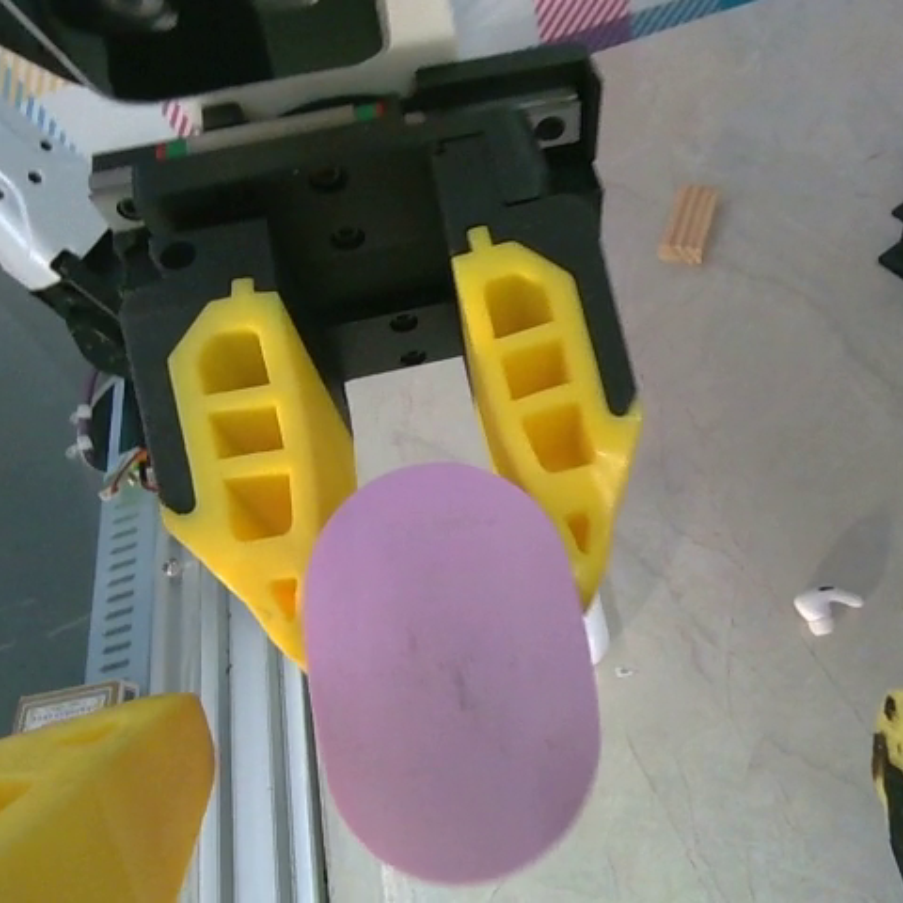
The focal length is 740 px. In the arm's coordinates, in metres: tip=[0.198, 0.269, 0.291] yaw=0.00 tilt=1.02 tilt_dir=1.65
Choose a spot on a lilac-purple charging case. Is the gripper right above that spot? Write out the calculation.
Lilac-purple charging case: pixel (448, 666)
Spot straight below the gripper: (550, 748)
Error right in the image ≈ -0.014 m
Error up in the image ≈ 0.010 m
Image right, in the arm's axes = (cos(yaw), sin(yaw)) = (cos(0.00), sin(0.00)) = (1.000, 0.000)
Image up, in the arm's axes = (-sin(yaw), cos(yaw)) = (0.000, 1.000)
Move = error right × image right + error up × image up = -0.014 × (1.000, 0.000) + 0.010 × (0.000, 1.000) = (-0.014, 0.010) m
Target = tip + move = (0.198, 0.269) + (-0.014, 0.010) = (0.184, 0.279) m
Distance to move = √((-0.014)² + 0.010²) = 0.017 m
Lined up (within 0.02 m)? 0.017 < 0.02, so yes
